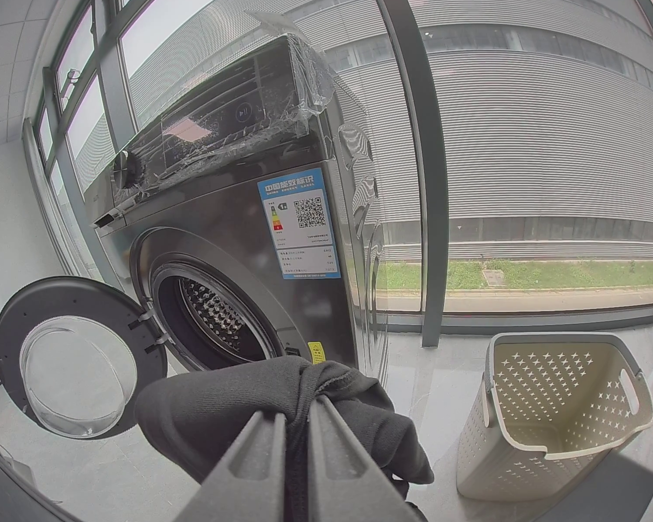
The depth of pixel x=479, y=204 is 27.2 inches.
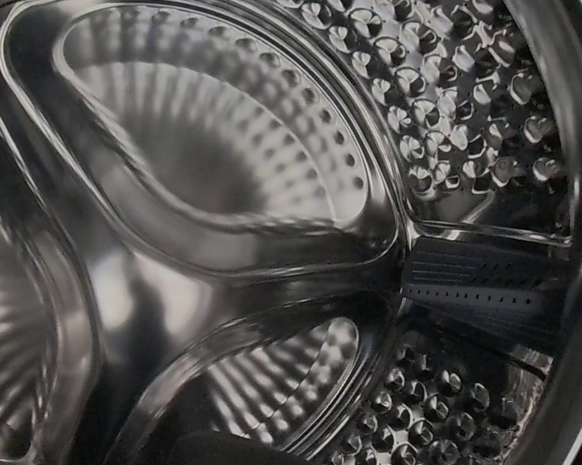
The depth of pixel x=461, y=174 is 10.5 inches.
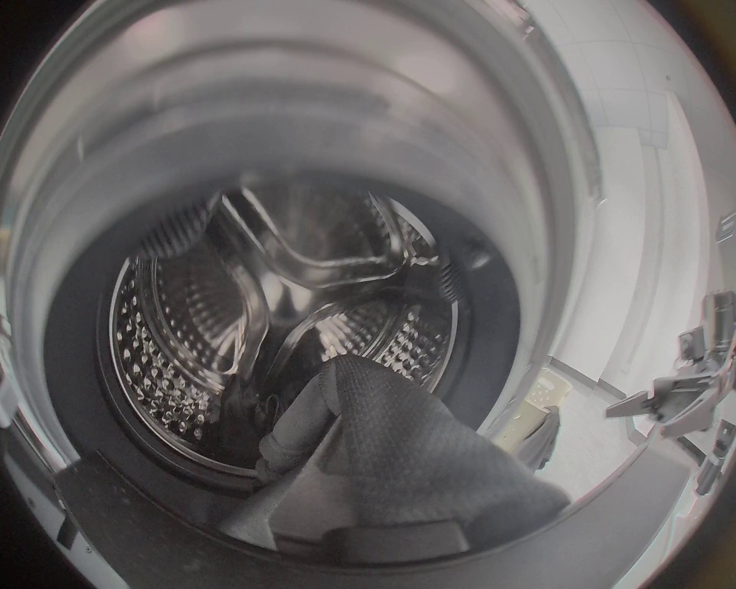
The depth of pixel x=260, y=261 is 11.1 inches.
